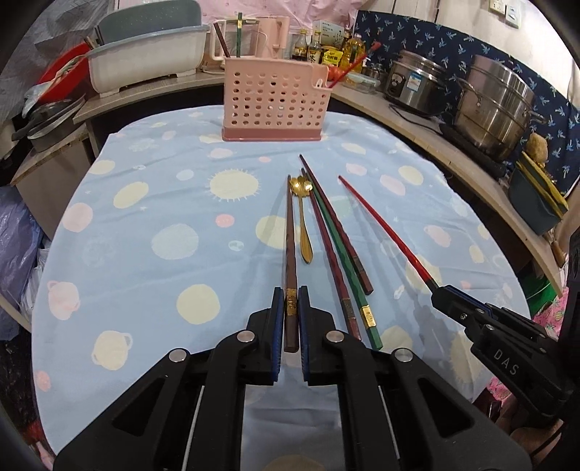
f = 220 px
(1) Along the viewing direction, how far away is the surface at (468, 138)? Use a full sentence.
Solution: In camera coordinates, the surface at (468, 138) has a depth of 501 mm.
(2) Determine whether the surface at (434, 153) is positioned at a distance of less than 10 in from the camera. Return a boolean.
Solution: false
